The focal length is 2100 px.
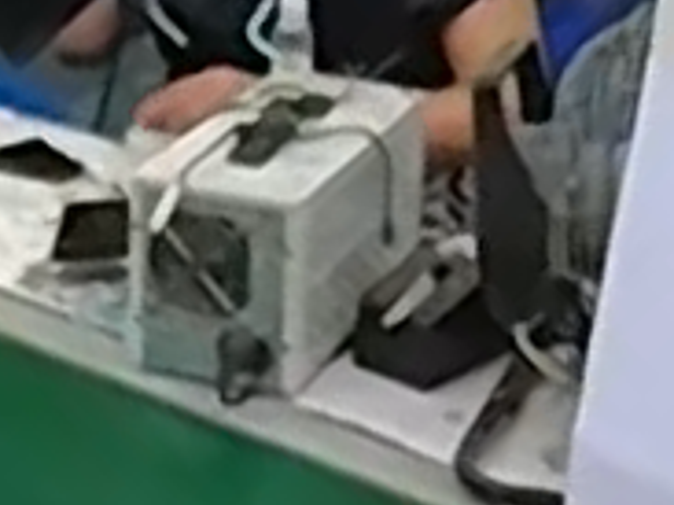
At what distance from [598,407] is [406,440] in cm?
58.3

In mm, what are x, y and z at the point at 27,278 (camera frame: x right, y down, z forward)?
(-240, 20, 1638)

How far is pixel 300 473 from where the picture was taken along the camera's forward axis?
1.409 meters

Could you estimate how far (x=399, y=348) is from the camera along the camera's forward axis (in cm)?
150.0

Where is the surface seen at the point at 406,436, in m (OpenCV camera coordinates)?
(0.048, 0.125, 1.425)

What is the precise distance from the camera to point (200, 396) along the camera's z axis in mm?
1464

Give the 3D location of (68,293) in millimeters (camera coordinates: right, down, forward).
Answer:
(-205, 31, 1611)

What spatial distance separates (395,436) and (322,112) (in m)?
0.288

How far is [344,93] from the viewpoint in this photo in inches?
62.92

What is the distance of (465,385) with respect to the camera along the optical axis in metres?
1.478

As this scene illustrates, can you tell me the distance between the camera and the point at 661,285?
0.817 m

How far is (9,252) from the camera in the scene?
168.9 cm

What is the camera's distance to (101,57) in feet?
6.615

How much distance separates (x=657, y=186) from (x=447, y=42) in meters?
1.071

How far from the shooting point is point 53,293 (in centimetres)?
161.4
